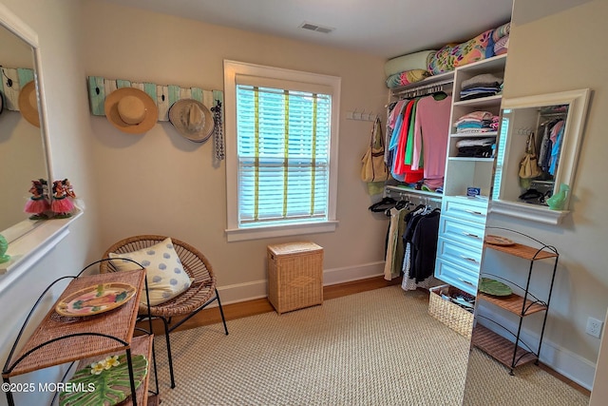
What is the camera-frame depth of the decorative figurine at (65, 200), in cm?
134.1
